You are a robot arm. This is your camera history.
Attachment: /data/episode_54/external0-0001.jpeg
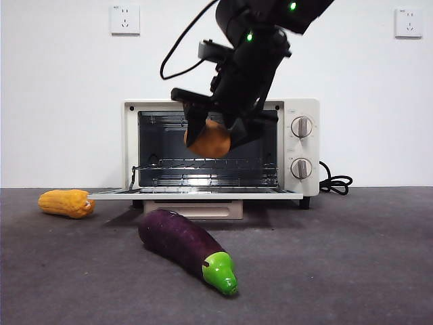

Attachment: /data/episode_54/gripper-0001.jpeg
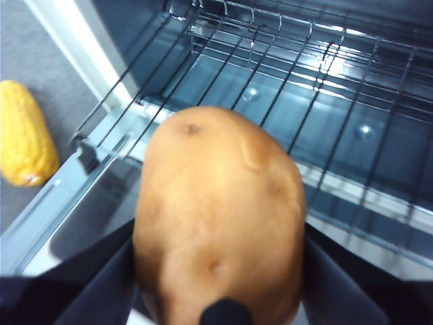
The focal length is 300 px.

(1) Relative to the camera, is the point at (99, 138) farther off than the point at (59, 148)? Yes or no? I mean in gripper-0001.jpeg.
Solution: No
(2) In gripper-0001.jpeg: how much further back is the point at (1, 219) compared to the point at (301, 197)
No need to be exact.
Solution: 7 in
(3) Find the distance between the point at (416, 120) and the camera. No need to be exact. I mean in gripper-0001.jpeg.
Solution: 9 in
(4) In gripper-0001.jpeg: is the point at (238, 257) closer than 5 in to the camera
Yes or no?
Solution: Yes
